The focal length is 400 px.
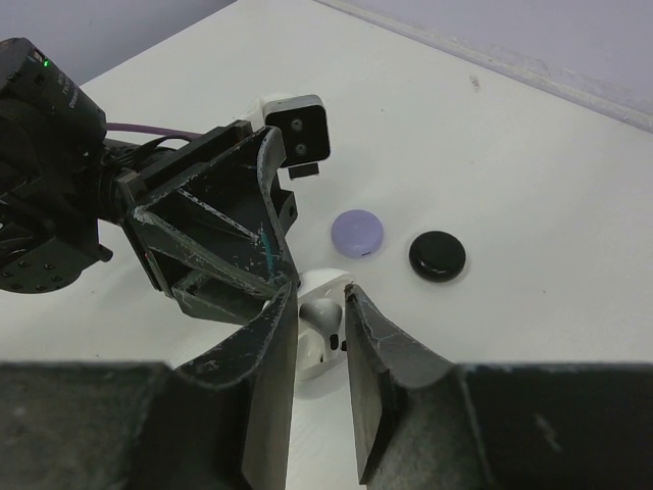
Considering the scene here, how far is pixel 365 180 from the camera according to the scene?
427 millimetres

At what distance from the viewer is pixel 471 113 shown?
0.469m

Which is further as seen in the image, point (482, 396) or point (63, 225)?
point (63, 225)

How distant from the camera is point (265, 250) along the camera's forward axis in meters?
0.173

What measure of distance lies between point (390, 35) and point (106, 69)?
45.9 centimetres

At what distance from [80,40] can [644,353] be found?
2.600 ft

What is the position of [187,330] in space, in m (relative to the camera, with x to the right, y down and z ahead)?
(-0.123, 0.074, 0.349)

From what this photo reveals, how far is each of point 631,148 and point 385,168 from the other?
0.844 feet

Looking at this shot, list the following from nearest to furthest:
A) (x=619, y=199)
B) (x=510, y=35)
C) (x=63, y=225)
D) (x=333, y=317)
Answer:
1. (x=333, y=317)
2. (x=63, y=225)
3. (x=619, y=199)
4. (x=510, y=35)

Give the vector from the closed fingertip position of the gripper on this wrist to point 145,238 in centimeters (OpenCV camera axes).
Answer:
(-8.2, -2.0, 3.3)

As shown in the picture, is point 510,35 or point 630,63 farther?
point 510,35

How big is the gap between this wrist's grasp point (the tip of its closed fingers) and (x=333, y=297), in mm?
18

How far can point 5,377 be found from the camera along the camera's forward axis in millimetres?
33

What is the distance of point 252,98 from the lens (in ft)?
1.726

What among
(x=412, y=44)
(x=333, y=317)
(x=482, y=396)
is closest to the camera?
(x=482, y=396)

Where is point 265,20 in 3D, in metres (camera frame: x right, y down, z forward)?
(-0.098, -0.363, 0.637)

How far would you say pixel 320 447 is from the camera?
11.30 inches

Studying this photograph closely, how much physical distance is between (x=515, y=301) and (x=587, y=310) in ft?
0.182

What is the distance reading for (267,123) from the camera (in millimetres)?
262

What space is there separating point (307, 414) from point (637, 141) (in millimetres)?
436

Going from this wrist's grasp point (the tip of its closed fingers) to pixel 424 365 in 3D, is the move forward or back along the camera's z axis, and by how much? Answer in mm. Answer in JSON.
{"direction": "back", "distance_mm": 74}

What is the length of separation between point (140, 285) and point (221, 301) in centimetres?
23.4

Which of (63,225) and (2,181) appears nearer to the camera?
(2,181)

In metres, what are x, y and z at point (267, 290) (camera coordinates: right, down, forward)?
(-0.023, 0.018, 0.159)

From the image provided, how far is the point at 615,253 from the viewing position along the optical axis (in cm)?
34.9

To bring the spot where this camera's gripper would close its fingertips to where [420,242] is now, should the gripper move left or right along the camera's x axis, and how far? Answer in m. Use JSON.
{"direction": "right", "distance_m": 0.086}

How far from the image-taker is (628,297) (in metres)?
0.325
